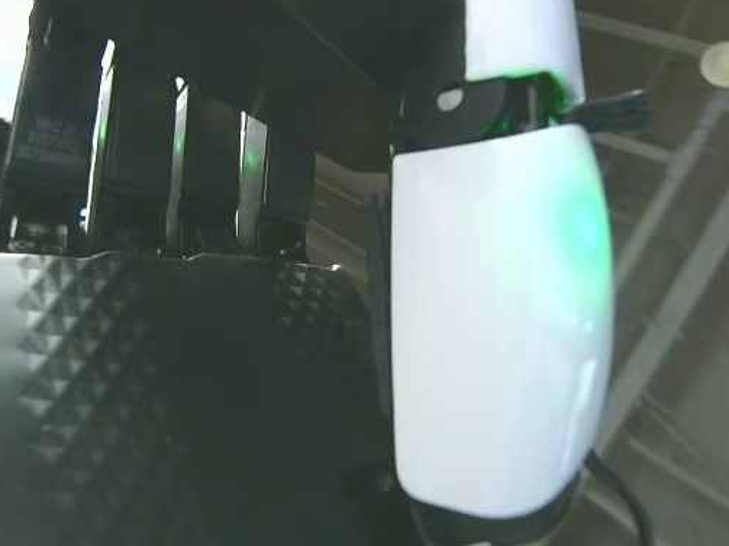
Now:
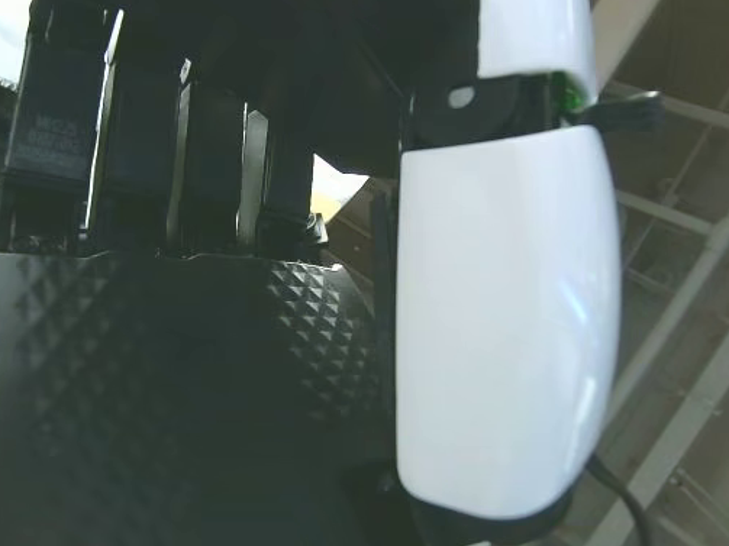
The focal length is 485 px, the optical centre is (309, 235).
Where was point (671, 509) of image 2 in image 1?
[639, 429]
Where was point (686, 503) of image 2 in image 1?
[652, 423]
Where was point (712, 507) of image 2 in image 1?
[677, 424]
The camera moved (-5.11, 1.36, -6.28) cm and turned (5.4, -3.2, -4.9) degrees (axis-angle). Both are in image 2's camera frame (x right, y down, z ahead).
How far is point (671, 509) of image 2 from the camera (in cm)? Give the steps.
Match in image 1: (639, 429)
Lens distortion: too large to triangulate
Estimated depth: about 207.9 cm
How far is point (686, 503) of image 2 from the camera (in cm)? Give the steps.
Match in image 1: (652, 423)
Lens distortion: too large to triangulate
Estimated depth: about 205.5 cm
